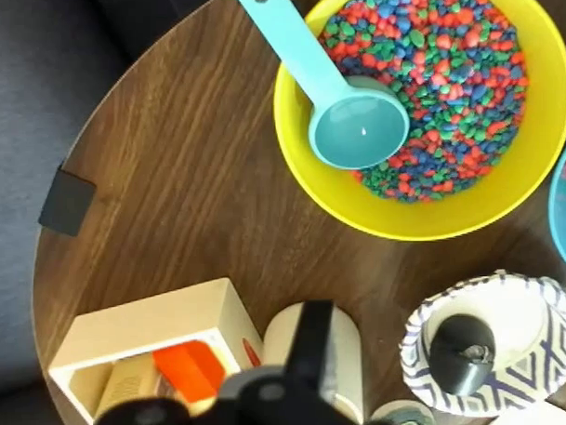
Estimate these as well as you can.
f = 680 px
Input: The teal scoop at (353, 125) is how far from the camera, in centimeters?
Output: 40.9 centimeters
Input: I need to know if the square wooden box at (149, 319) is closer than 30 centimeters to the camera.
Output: No
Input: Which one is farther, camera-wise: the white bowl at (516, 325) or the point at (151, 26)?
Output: The point at (151, 26)
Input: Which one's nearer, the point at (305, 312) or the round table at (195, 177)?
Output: The point at (305, 312)
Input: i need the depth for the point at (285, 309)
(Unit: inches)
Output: 21.8 inches
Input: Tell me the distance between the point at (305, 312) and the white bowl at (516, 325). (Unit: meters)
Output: 0.440 meters
